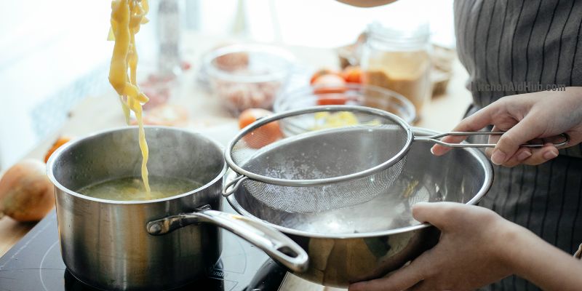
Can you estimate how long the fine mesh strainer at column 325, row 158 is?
0.37 m

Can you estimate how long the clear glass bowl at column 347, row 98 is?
0.20 m

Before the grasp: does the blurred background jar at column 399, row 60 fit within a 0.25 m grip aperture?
yes

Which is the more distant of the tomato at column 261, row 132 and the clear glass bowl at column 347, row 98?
the clear glass bowl

